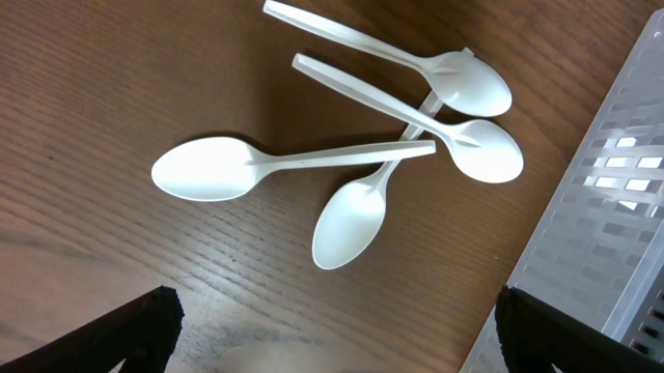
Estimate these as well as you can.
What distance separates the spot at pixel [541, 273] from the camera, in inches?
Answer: 8.4 inches
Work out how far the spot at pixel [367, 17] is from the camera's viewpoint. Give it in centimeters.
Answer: 20.8 centimeters
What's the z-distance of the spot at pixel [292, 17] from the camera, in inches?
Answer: 7.9 inches
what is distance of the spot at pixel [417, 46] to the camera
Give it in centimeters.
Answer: 21.4 centimeters
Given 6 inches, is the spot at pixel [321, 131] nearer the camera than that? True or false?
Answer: False
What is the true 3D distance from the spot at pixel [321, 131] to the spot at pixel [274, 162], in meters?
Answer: 0.036 meters
